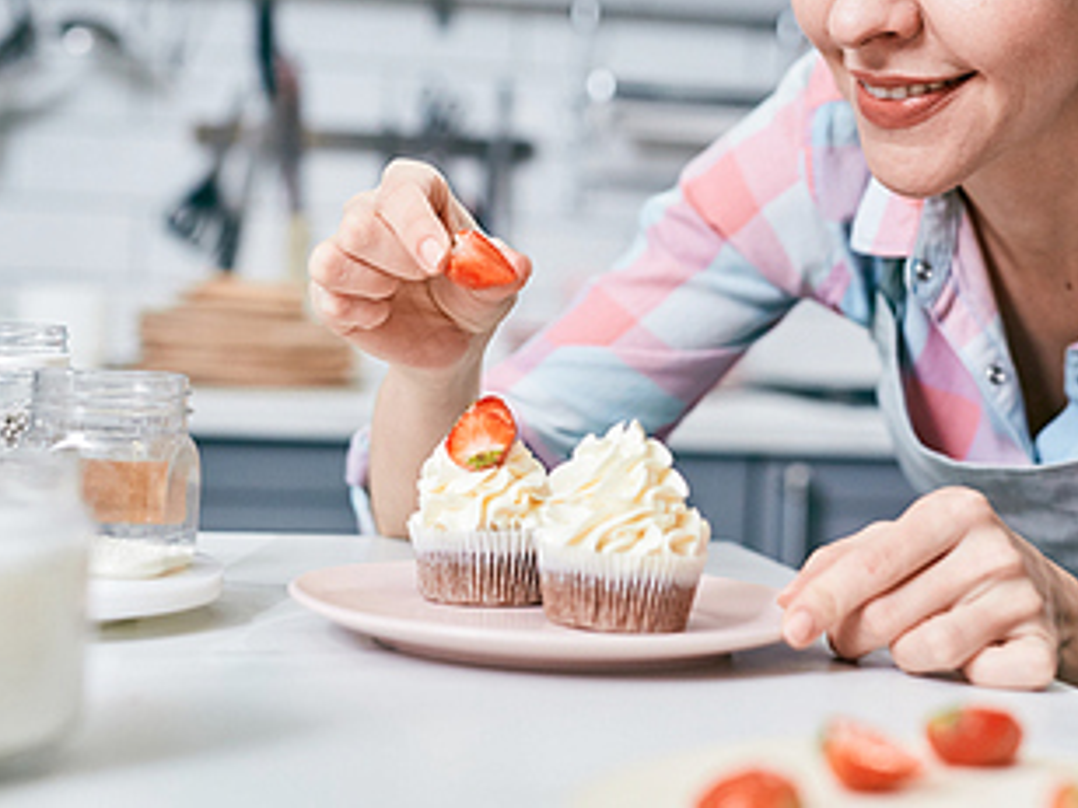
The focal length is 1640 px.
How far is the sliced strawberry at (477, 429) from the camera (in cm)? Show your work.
Edge pixels: (482, 397), (482, 471)
Actual size ~ 4.2 cm
Size in pixels = 471 - 397 = 74 px
Distance from the camera = focal length * actual size / size in pixels = 1640 * 4.2 / 74 = 93.1 cm
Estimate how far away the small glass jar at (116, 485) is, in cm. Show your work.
Edge pixels: (114, 370), (114, 578)
Actual size ~ 10.8 cm
Size in pixels = 578 - 370 = 208 px
Distance from the camera = focal length * actual size / size in pixels = 1640 * 10.8 / 208 = 85.2 cm
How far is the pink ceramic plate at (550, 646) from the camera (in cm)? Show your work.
Edge pixels: (304, 606), (782, 631)
Actual size ~ 23.0 cm
Size in pixels = sqrt((782 - 304)**2 + (631 - 606)**2) = 479 px
Distance from the camera = focal length * actual size / size in pixels = 1640 * 23.0 / 479 = 78.7 cm
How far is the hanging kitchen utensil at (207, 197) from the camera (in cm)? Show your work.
Edge pixels: (230, 112), (228, 271)
Actual size ~ 25.6 cm
Size in pixels = sqrt((230 - 228)**2 + (271 - 112)**2) = 159 px
Distance from the camera = focal length * actual size / size in pixels = 1640 * 25.6 / 159 = 264.1 cm
